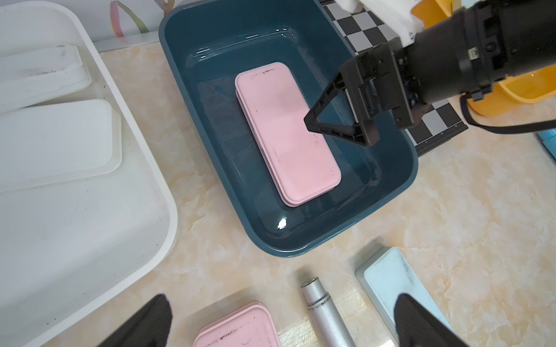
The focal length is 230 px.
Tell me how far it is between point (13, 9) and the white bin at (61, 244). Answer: ~27.0 centimeters.
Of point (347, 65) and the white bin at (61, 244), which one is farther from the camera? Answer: The white bin at (61, 244).
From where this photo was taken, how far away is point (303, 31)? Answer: ~41.0 centimeters.
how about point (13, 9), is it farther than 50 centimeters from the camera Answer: Nope.
